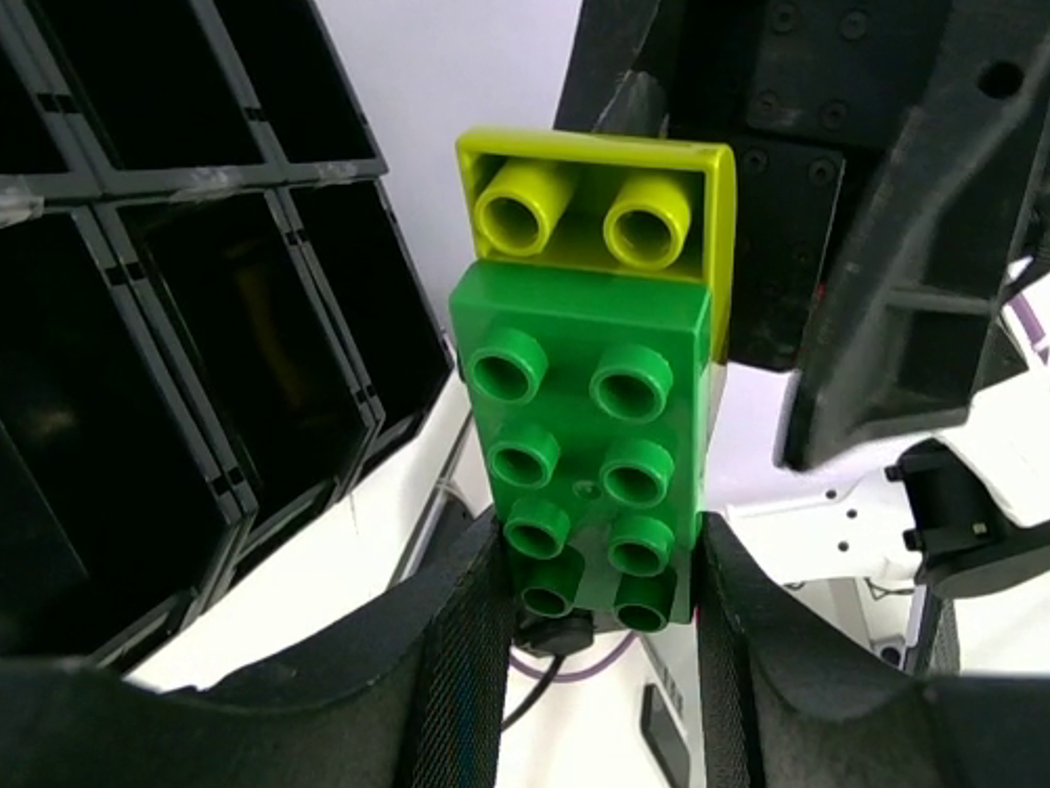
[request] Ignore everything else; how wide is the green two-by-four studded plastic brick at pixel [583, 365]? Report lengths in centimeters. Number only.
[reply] 3.2
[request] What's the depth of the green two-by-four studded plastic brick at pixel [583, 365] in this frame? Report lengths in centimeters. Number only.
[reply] 10.5
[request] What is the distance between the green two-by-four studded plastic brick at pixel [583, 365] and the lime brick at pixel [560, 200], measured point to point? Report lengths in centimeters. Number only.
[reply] 2.1
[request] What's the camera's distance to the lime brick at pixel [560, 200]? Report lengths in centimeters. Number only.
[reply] 10.0
